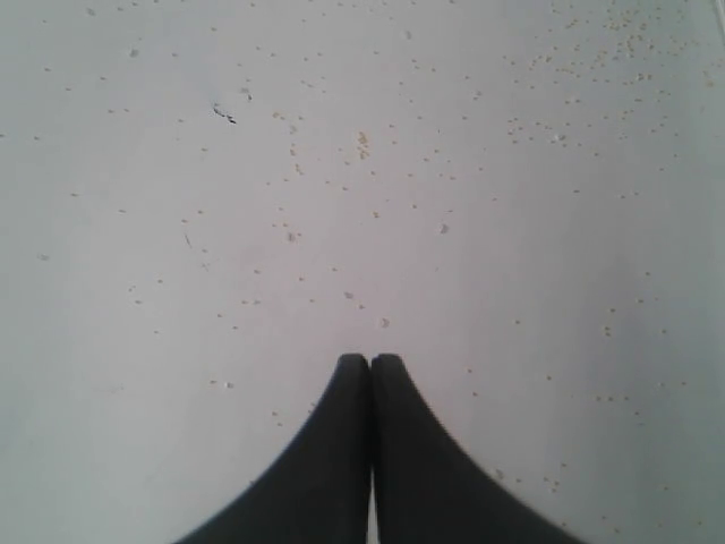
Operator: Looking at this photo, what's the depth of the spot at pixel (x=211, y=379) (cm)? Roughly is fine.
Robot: Roughly 27 centimeters.
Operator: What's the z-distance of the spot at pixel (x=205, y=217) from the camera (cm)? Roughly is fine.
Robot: I'd say 29 centimeters.
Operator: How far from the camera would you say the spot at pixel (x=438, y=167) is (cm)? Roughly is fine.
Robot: Around 30 centimeters.
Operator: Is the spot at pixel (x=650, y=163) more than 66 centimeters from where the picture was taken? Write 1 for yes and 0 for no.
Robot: 0
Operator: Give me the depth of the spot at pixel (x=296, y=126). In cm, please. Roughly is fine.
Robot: Around 30 centimeters.
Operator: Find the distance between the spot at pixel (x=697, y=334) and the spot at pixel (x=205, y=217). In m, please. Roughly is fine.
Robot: That's roughly 0.26 meters.
